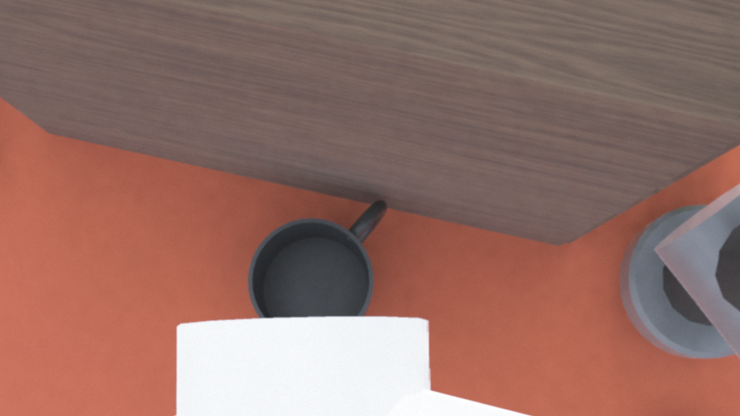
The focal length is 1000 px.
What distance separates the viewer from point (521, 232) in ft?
2.457

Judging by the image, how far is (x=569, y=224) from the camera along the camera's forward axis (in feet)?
2.219

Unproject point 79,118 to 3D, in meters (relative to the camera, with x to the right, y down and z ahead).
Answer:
(-0.201, -0.062, 0.688)

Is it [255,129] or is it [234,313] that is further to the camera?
[234,313]

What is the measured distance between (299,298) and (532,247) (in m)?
0.184

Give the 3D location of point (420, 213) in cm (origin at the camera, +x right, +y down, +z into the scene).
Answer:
(3.9, 0.5, 76.8)

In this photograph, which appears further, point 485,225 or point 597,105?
point 485,225

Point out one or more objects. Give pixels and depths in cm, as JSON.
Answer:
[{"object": "mug", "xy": [314, 269], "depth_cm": 76.3}]

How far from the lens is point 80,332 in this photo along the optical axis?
2.486ft

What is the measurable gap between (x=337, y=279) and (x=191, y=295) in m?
0.113

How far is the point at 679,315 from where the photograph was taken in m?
0.730

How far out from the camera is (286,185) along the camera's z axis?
77.5 cm

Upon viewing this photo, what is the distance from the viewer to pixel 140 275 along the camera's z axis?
0.765 metres

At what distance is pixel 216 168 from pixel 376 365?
18.84 inches

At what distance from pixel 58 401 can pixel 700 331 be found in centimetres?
47.9

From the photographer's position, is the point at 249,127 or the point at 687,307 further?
the point at 687,307

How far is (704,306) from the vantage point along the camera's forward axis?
640 mm

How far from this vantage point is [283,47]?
0.423 m
